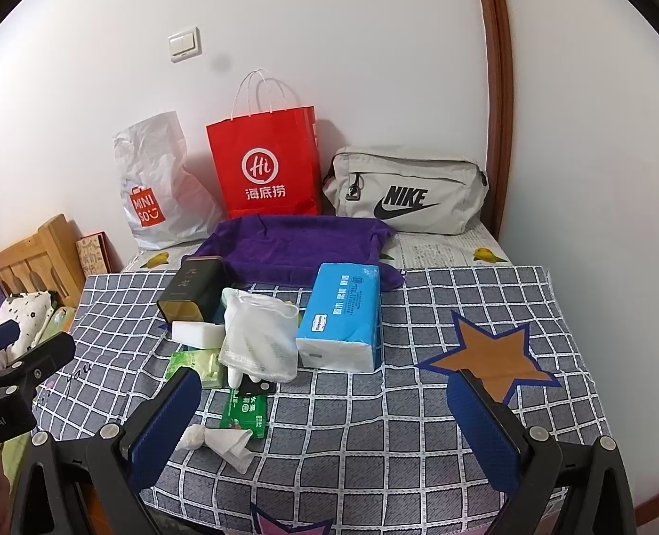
- Which one is farther, camera-wise: pixel <316, 382> or pixel <358, 287>?
A) pixel <358, 287> B) pixel <316, 382>
- A)
- Could you estimate how far pixel <414, 516> is from the camera?
A) 0.186 m B) 0.090 m C) 0.384 m D) 0.790 m
- A)
- I need to know which is nearer the camera, pixel <164, 444> or pixel <439, 388>.
A) pixel <164, 444> B) pixel <439, 388>
- A)
